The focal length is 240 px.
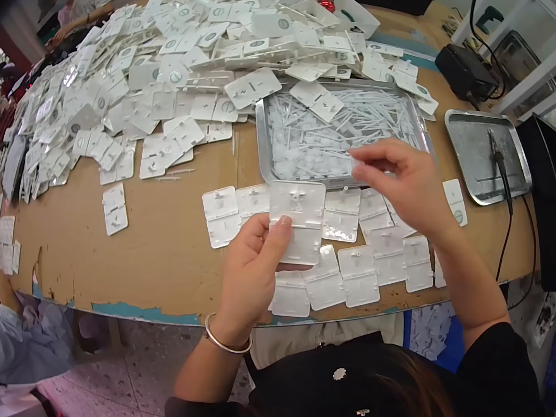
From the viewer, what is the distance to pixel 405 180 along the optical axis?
0.20 metres

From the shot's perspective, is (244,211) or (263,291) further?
(244,211)

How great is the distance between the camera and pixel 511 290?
3.405ft

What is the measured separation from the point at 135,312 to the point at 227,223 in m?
0.22

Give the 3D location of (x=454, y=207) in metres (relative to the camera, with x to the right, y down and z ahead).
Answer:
(0.307, -0.008, 0.332)

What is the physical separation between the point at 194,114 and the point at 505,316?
582 millimetres

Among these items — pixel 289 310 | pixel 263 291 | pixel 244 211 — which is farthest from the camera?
pixel 244 211

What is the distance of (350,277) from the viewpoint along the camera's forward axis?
0.32 m

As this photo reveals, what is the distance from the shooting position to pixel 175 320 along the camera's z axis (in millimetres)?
312

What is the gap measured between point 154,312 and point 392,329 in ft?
1.53

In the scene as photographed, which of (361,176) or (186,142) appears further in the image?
(186,142)

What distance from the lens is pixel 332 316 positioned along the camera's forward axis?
1.012ft

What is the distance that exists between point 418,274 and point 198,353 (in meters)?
0.34

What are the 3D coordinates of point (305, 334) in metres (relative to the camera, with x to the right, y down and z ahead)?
(0.051, 0.248, 0.420)

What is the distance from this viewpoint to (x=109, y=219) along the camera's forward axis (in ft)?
1.16

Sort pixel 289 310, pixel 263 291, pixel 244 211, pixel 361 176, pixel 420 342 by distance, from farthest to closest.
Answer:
pixel 420 342
pixel 244 211
pixel 289 310
pixel 361 176
pixel 263 291

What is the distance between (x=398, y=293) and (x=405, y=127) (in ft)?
0.98

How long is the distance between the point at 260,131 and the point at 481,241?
1.489ft

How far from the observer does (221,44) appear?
0.37m

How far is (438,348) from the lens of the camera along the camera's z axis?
91.9 cm

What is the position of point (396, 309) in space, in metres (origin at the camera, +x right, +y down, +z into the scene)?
(0.181, 0.155, 0.311)

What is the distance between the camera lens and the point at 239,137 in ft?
1.26

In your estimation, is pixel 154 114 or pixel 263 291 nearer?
pixel 263 291
